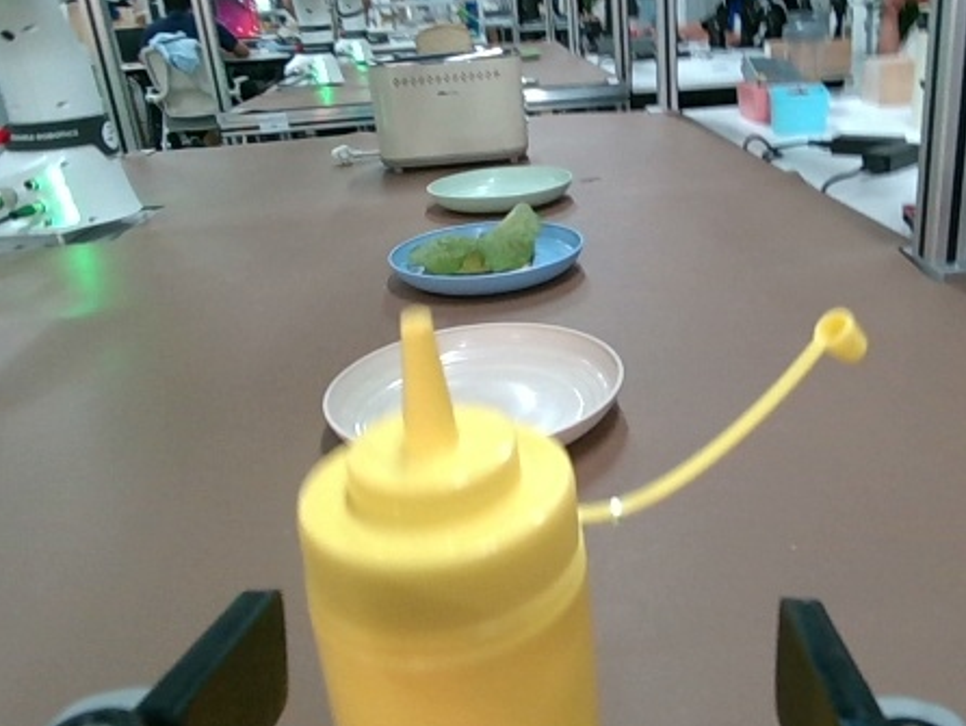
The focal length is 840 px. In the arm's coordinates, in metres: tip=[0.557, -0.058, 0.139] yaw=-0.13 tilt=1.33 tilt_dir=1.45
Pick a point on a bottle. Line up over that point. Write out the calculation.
Bottle: pixel (442, 536)
Going straight down, the gripper lands at: (539, 616)
Gap right in the image ≈ -0.016 m
Gap up in the image ≈ 0.000 m
Image right, in the arm's axes = (cos(yaw), sin(yaw)) = (cos(-0.13), sin(-0.13)) = (0.992, -0.130)
Image up, in the arm's axes = (-sin(yaw), cos(yaw)) = (0.130, 0.992)
Move = gap right × image right + gap up × image up = -0.016 × (0.992, -0.130) + 0.000 × (0.130, 0.992) = (-0.016, 0.002) m
Target = tip + move = (0.557, -0.058) + (-0.016, 0.002) = (0.541, -0.056) m
Distance to move = √((-0.016)² + 0.002²) = 0.016 m
Lined up to begin with (within 0.02 m)? 0.016 < 0.02, so yes
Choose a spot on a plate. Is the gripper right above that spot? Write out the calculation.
Plate: pixel (553, 378)
Going straight down, the gripper lands at: (539, 616)
Gap right in the image ≈ -0.022 m
Gap up in the image ≈ 0.410 m
Image right, in the arm's axes = (cos(yaw), sin(yaw)) = (cos(-0.13), sin(-0.13)) = (0.992, -0.130)
Image up, in the arm's axes = (-sin(yaw), cos(yaw)) = (0.130, 0.992)
Move = gap right × image right + gap up × image up = -0.022 × (0.992, -0.130) + 0.410 × (0.130, 0.992) = (0.031, 0.410) m
Target = tip + move = (0.557, -0.058) + (0.031, 0.410) = (0.588, 0.352) m
Distance to move = √(0.031² + 0.410²) = 0.411 m
Lined up (within 0.02 m)? 0.411 ≥ 0.02, so no
